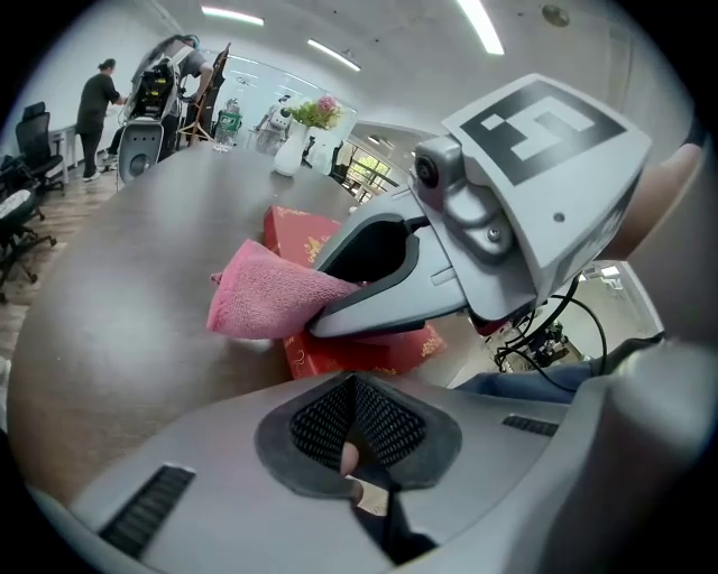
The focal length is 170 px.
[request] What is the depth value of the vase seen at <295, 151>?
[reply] 515 mm
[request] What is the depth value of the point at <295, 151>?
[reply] 515 mm
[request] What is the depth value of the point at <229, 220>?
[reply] 230 mm
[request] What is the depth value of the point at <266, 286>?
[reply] 103 mm
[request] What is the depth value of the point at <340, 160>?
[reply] 2589 mm
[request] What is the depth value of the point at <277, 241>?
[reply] 178 mm
